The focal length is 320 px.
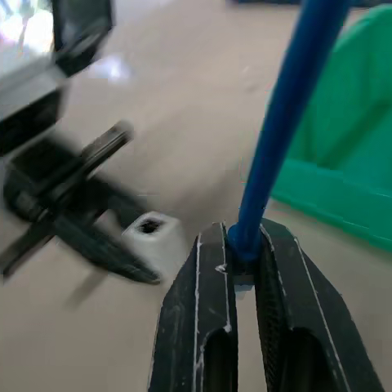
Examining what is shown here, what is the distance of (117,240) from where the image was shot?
0.170 meters

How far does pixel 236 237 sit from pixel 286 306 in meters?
0.022

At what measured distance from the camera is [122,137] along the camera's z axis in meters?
0.216

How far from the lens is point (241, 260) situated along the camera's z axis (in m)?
0.080

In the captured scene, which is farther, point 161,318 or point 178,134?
point 178,134

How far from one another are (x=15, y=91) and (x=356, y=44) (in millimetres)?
218

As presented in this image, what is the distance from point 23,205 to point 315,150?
0.189 meters

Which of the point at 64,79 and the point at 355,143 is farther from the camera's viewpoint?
the point at 355,143

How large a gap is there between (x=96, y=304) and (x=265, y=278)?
15.4cm

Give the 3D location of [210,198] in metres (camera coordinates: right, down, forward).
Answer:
(0.011, 0.002, 0.242)

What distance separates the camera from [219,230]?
0.277 ft

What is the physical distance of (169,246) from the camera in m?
0.170

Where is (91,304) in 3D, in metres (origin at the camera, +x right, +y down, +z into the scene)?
(-0.064, 0.067, 0.200)

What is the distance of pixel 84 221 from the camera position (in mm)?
177

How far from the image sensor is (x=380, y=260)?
0.171 m

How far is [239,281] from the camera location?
0.275 feet

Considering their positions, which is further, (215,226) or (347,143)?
(347,143)

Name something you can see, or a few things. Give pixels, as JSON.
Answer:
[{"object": "cable", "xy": [286, 122]}]
